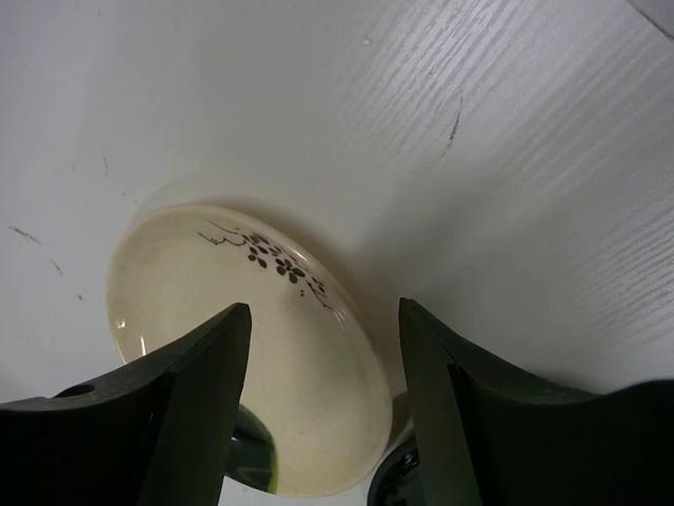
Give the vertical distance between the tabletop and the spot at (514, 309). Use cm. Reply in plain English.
It's 0.0 cm up.
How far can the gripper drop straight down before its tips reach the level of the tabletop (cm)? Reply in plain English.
The drop is 2.0 cm.
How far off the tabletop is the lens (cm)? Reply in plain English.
The camera is at 13.7 cm.
